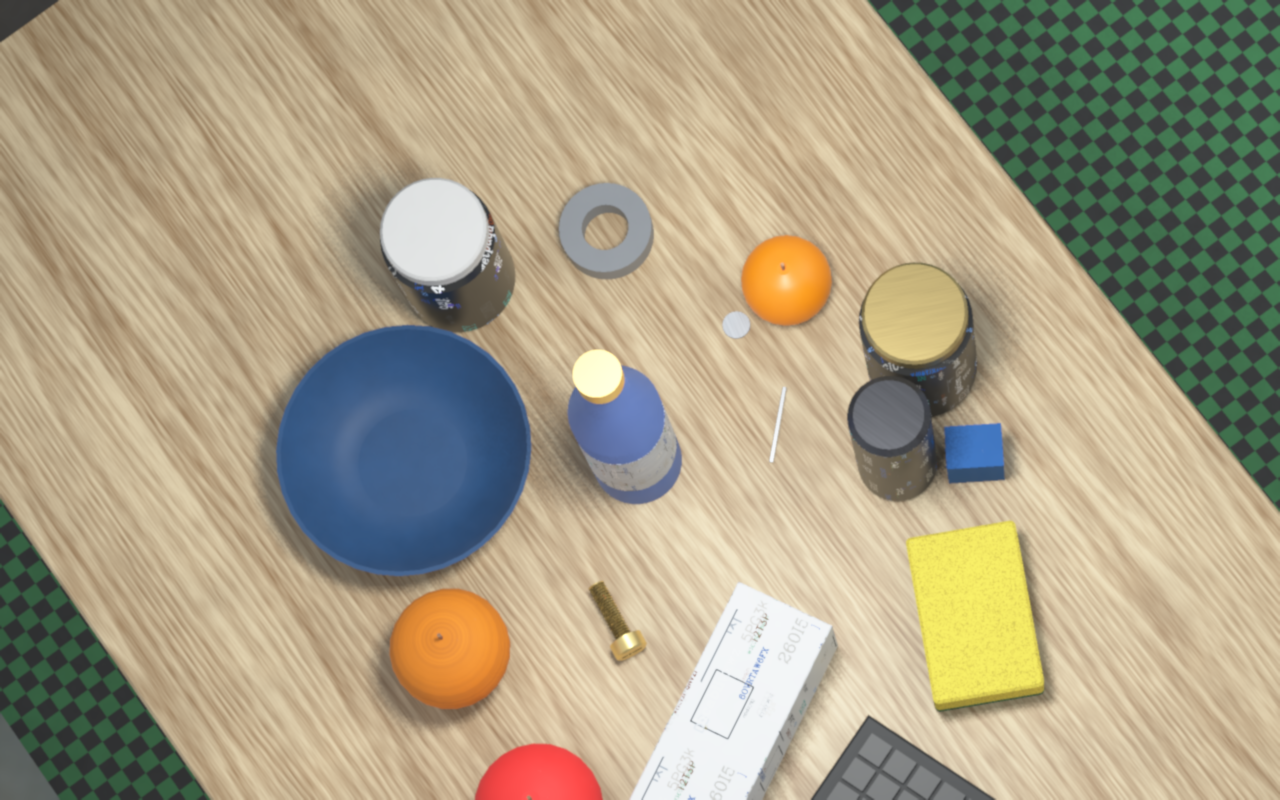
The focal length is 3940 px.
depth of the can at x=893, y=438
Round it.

2.5 m.

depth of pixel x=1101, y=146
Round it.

3.3 m.

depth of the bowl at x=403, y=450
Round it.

2.7 m.

